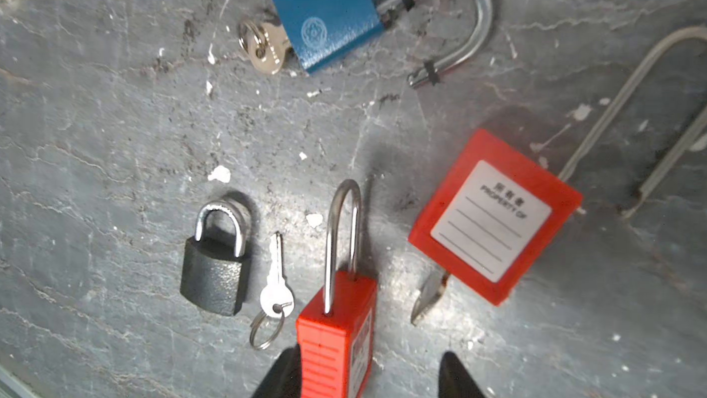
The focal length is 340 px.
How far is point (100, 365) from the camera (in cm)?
20.9
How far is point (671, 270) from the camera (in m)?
0.119
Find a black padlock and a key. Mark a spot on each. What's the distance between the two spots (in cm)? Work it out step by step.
Black padlock: at (214, 282), depth ≈ 15.9 cm
Key: at (274, 297), depth ≈ 16.6 cm
Offset across the image ≈ 2.8 cm
Depth offset = 16.6 - 15.9 = 0.7 cm
Straight-line distance = sqrt(offset across the image^2 + depth offset^2) = sqrt(2.8^2 + 0.7^2) = 2.9 cm
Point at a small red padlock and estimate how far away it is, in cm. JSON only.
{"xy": [334, 324], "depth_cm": 11.7}
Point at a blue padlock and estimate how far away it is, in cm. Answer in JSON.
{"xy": [331, 17], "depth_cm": 12.3}
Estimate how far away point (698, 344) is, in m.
0.120
